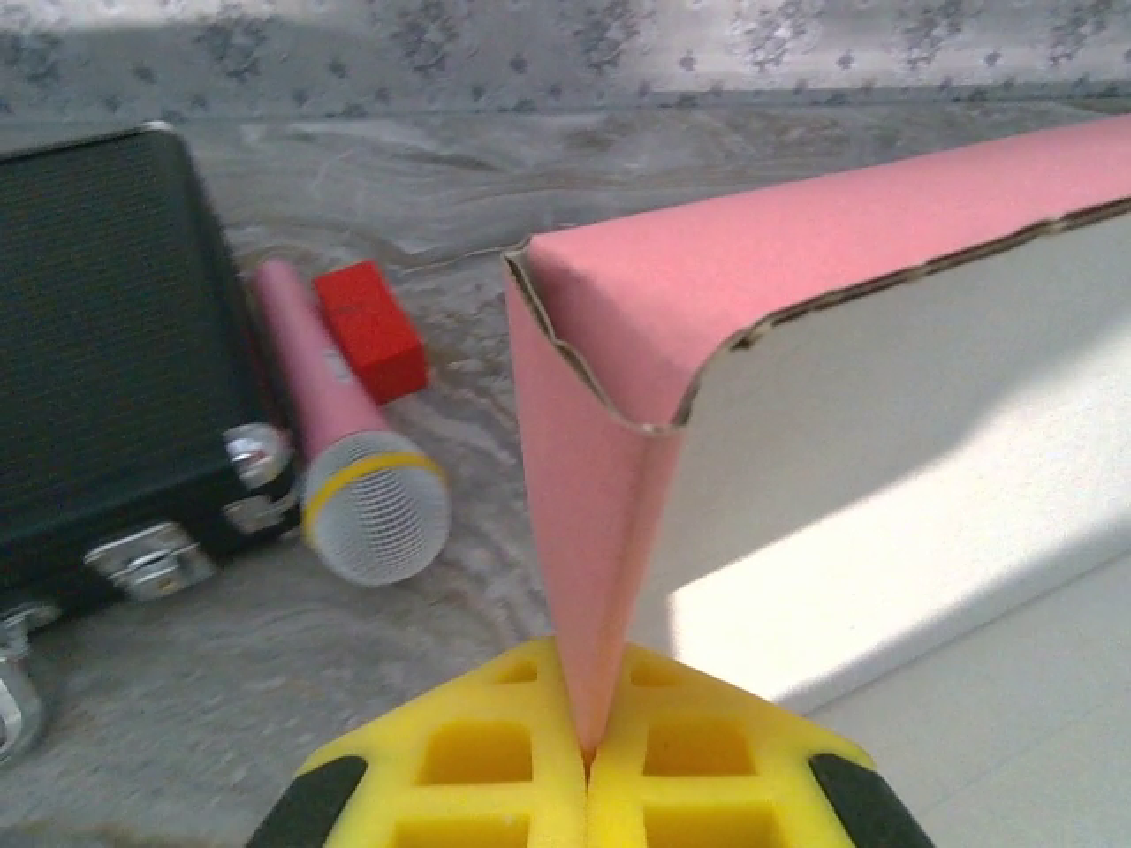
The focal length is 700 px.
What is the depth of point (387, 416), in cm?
31.1
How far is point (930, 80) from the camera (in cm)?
50.7
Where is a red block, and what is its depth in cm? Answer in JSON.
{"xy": [371, 327], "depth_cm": 30.1}
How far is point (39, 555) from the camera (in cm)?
20.8
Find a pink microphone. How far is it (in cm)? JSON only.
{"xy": [345, 460], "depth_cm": 24.1}
